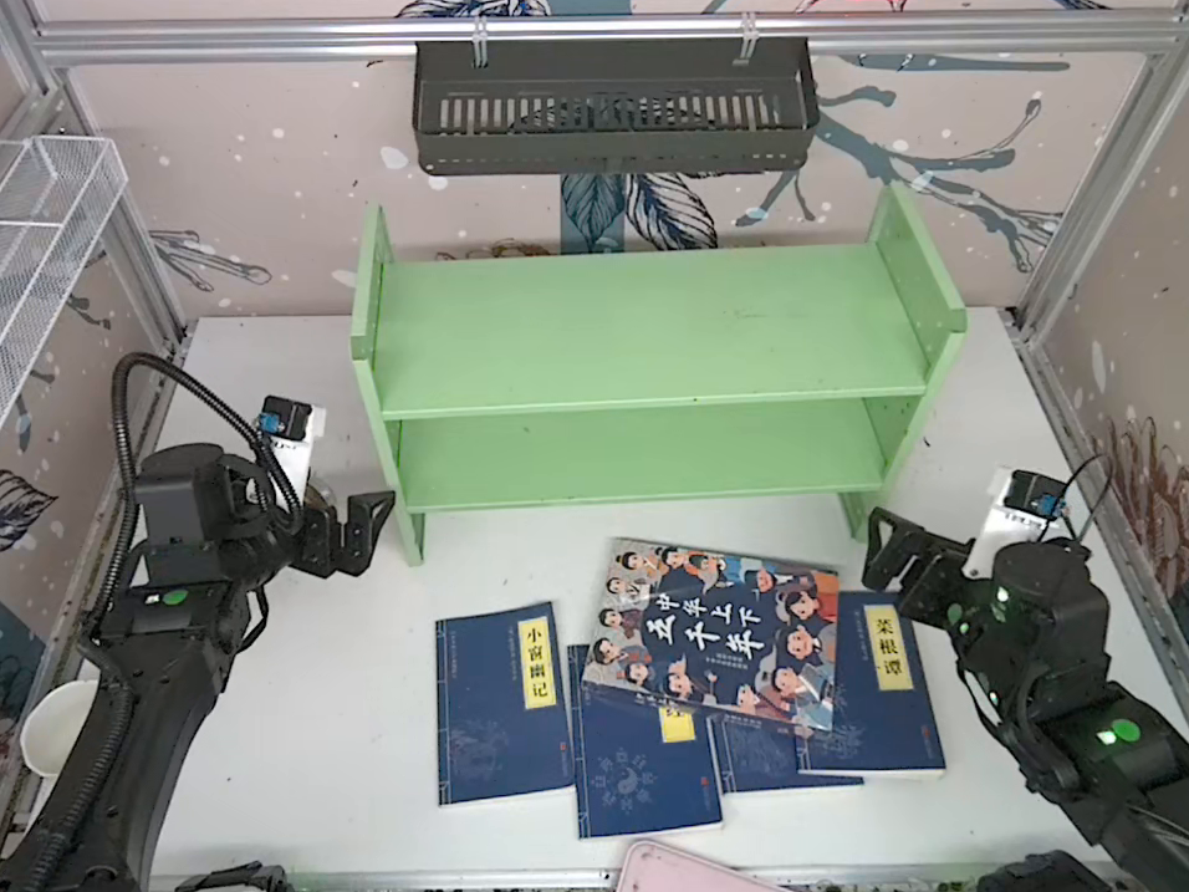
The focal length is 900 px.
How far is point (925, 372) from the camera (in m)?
0.796
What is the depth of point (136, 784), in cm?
47.5
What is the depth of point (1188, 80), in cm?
96.0
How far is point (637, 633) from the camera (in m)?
0.902
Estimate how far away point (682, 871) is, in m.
0.773
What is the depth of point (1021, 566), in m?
0.597
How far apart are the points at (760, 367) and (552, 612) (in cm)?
33.7
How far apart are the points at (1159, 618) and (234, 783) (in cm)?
99.0
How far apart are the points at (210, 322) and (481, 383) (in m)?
0.596
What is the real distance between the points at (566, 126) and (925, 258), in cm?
46.1
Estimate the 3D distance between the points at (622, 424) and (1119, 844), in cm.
54.8
